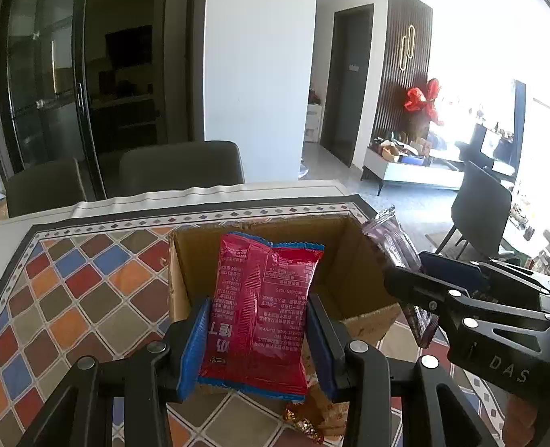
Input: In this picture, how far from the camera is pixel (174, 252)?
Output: 10.0 in.
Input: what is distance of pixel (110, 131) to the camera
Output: 102.1 in.
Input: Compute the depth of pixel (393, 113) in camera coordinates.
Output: 89.2 in.
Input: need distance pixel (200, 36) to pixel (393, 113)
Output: 83.2 in.
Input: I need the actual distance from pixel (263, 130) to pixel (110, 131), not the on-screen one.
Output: 99.3 in.
